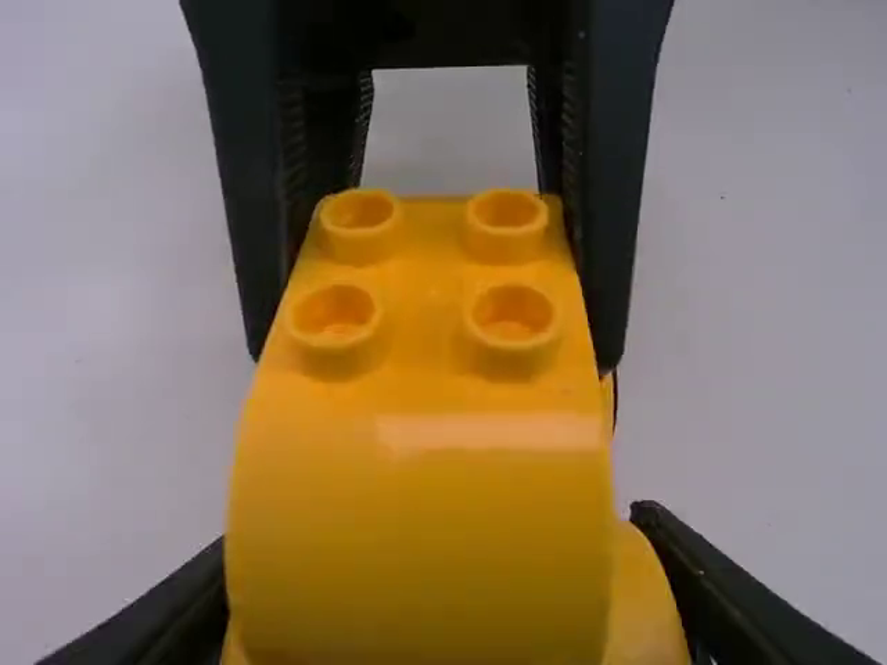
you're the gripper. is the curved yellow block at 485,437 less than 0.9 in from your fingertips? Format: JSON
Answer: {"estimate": false}
